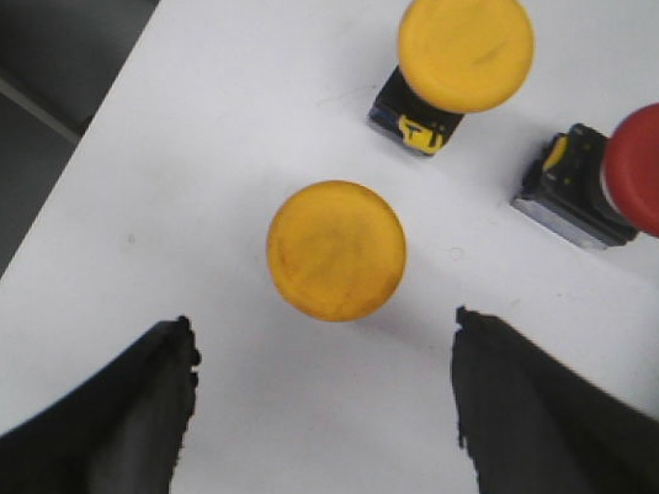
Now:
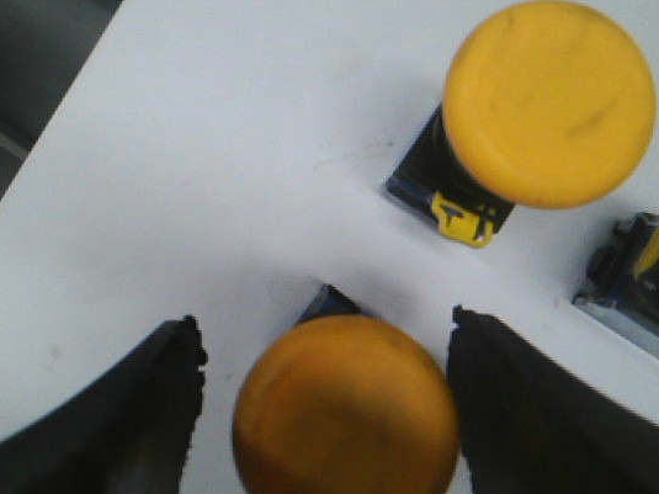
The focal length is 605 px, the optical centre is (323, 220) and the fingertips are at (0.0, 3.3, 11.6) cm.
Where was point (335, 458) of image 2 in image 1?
[329, 261]
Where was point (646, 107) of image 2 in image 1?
[526, 44]
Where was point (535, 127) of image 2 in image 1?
[453, 59]
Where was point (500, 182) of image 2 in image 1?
[434, 96]
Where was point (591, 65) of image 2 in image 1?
[489, 18]
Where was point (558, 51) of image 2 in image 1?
[467, 10]
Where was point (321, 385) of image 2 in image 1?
[319, 219]
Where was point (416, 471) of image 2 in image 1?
[379, 271]
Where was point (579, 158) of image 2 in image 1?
[480, 77]
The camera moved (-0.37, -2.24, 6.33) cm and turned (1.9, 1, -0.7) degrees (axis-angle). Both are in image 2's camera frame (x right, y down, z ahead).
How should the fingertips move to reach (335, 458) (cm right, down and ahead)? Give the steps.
In image 1: (329, 261)
Lens distortion: small
Corrected for the turn = (329, 261) rotated by (-1.9, -1, 0.7) degrees = (318, 281)
Shift in y = 281 - 458 = -177 px
Pixels from centre = 281 - 220 = 61 px
Depth = (focal length * move down - pixels from centre * move ahead) / shift = (605 * (-2.24) - 61 * 6.33) / (-177) = (-1355.2 - 386.13) / (-177) = -1741.33 / (-177) = 9.8 cm
Right of the camera = (x - centre x) * depth / focal length = (335 - 323) * 9.8 / 605 = 0.2 cm
Down from the camera = (y - centre y) * depth / focal length = (458 - 220) * 9.8 / 605 = 3.9 cm
From the fingertips = (right, down, depth) - fingertips = (0.2, 3.9, 9.8) - (0.0, 3.3, 11.6) = (0.2, 0.6, -1.8) cm
Between the fingers? yes
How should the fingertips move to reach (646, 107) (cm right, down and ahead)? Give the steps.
In image 1: (526, 44)
Lens distortion: small
Corrected for the turn = (526, 44) rotated by (-1.9, -1, 0.7) degrees = (515, 69)
Shift in x = 515 - 646 = -131 px
Pixels from centre = 515 - 323 = 192 px
Depth = (focal length * move right - pixels from centre * move ahead) / shift = (605 * (-0.37) - 192 * 6.33) / (-131) = (-223.85 - 1215.36) / (-131) = -1439.21 / (-131) = 11.0 cm
Right of the camera = (x - centre x) * depth / focal length = (646 - 323) * 11.0 / 605 = 5.9 cm
Down from the camera = (y - centre y) * depth / focal length = (107 - 220) * 11.0 / 605 = -2.1 cm
From the fingertips = (right, down, depth) - fingertips = (5.9, -2.1, 11.0) - (0.0, 3.3, 11.6) = (5.9, -5.4, -0.6) cm
Between the fingers? no
